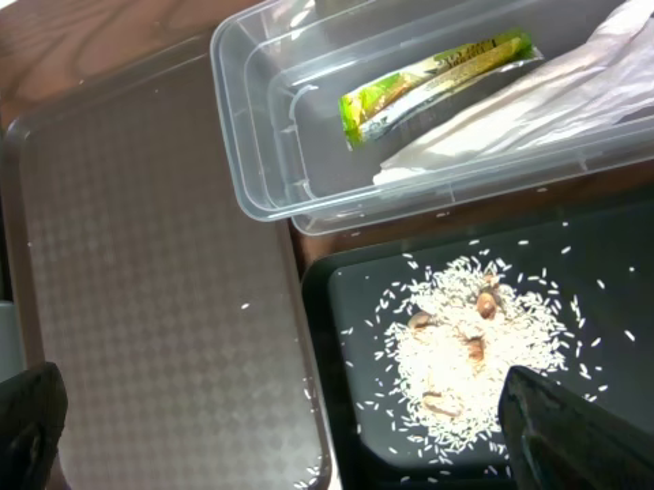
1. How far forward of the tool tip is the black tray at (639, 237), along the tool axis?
18.4 cm
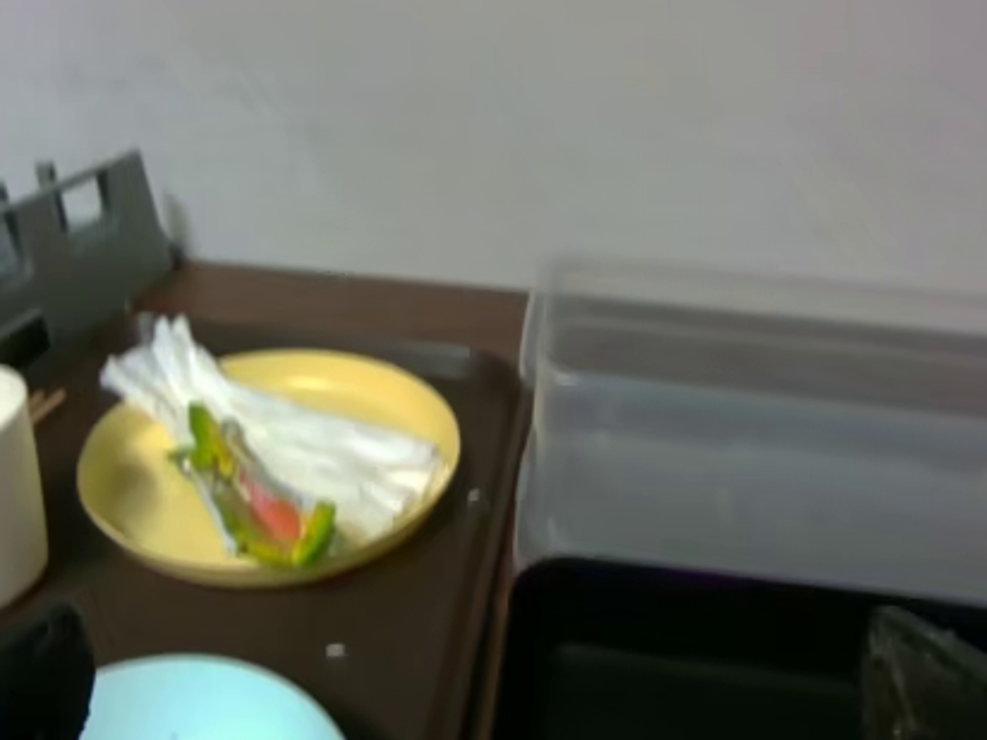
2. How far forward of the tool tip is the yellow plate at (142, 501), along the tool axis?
24.5 cm
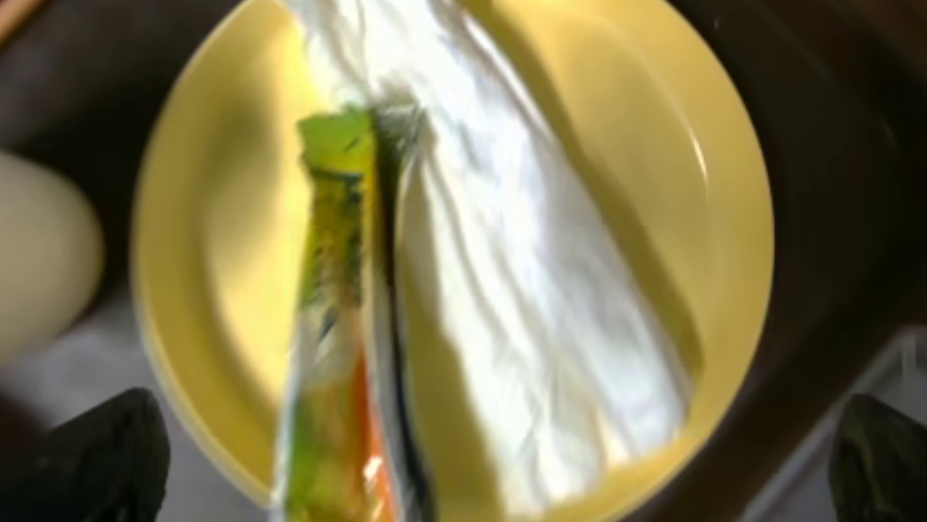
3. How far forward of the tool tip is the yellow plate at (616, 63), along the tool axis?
15.2 cm
